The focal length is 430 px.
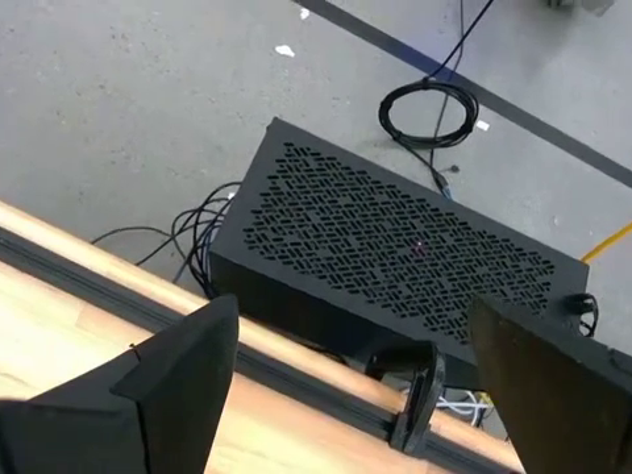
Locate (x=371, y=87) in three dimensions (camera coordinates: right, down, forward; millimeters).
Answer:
(189, -507, 1452)

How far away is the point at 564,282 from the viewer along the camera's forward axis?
0.723 metres

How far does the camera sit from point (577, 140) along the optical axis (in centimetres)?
160.8

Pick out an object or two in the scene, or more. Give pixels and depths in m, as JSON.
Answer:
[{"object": "black perforated box", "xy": [389, 244], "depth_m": 0.670}]

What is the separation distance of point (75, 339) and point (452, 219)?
579 millimetres

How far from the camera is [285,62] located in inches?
55.15

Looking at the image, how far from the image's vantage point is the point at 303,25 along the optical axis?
1452mm

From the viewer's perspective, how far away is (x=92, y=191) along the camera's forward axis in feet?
3.822

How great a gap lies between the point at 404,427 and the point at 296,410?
7.7cm

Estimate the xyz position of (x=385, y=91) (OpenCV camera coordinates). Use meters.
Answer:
(0.235, -0.496, 1.460)

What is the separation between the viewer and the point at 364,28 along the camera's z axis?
4.946 ft

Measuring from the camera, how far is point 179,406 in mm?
70

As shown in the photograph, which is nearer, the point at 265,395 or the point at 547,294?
the point at 265,395

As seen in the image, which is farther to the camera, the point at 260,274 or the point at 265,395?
the point at 260,274

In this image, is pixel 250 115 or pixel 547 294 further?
pixel 250 115

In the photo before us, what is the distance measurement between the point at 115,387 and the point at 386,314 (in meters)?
0.601

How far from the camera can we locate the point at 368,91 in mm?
1443

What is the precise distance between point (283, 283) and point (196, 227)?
1.477ft
